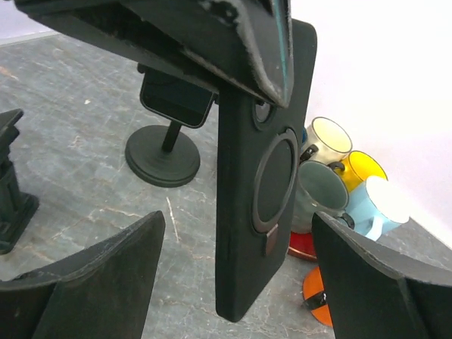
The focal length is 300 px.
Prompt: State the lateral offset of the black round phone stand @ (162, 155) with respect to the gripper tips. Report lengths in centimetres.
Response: 11.0 centimetres to the left, approximately.

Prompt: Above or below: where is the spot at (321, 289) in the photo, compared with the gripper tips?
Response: In the photo, the spot at (321, 289) is below the gripper tips.

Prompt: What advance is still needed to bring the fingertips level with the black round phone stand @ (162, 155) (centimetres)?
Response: About 22.3 centimetres, forward only.

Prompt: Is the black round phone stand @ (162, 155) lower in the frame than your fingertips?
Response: No.

